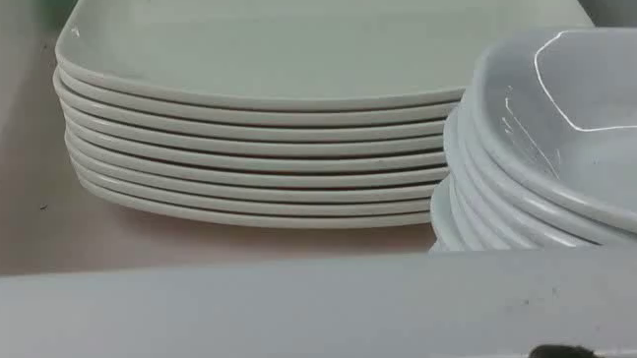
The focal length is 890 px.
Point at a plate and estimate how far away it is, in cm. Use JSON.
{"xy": [249, 11], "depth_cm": 45.6}
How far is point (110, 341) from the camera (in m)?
0.14
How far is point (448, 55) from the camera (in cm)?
40.8
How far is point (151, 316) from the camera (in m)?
0.14
